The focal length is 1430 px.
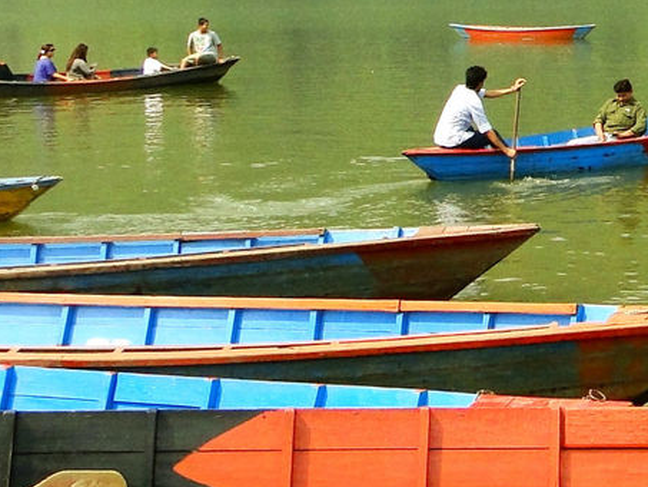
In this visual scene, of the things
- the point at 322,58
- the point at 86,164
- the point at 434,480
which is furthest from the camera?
the point at 322,58

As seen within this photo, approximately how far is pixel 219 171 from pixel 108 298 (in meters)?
10.8

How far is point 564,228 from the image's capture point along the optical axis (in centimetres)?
1562

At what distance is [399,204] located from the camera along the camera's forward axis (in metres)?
17.2

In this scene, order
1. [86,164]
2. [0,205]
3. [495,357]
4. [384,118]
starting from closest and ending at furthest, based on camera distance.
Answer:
[495,357] < [0,205] < [86,164] < [384,118]

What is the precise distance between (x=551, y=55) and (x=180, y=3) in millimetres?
34764

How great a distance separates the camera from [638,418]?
656 cm

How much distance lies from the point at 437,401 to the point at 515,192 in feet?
32.9

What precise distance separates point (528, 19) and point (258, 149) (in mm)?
31313

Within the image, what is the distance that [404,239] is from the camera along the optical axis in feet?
34.8

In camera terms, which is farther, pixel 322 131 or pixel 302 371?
pixel 322 131

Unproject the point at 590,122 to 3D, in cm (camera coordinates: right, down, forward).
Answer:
(458, -208, 2468)

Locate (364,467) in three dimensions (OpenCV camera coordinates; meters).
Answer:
(0.19, 1.04, 6.60)

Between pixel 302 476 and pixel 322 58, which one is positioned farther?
pixel 322 58

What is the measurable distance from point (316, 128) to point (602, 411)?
1793 centimetres

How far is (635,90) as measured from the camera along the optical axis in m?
28.4

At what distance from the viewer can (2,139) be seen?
23.2m

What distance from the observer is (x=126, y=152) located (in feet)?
70.6

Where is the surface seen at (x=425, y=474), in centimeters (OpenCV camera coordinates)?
(47, 106, 656)

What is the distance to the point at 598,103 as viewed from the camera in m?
26.9

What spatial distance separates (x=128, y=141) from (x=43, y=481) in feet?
54.2

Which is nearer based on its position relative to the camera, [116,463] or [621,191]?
[116,463]

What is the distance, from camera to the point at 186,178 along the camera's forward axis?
1957cm
